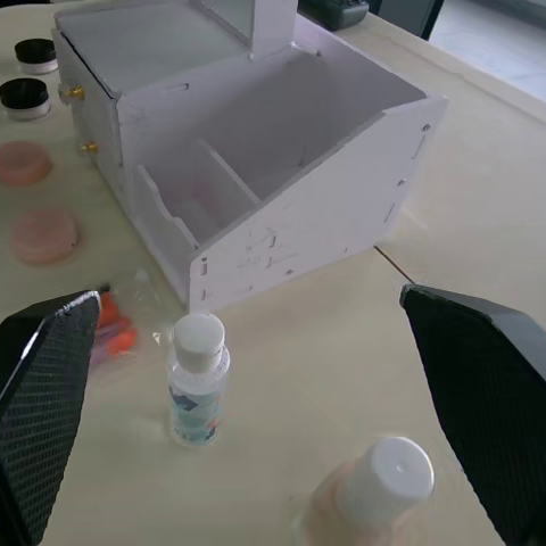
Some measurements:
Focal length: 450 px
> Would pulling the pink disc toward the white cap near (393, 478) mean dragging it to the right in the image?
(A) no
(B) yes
(B) yes
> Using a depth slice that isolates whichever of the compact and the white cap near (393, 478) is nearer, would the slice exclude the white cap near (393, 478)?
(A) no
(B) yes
(A) no
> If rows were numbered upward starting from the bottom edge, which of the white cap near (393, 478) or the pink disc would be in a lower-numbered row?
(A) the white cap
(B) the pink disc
(A) the white cap
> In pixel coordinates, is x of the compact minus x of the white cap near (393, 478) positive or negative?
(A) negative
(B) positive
(A) negative
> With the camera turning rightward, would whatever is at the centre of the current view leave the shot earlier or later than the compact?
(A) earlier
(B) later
(B) later
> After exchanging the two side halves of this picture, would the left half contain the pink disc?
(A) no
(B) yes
(A) no
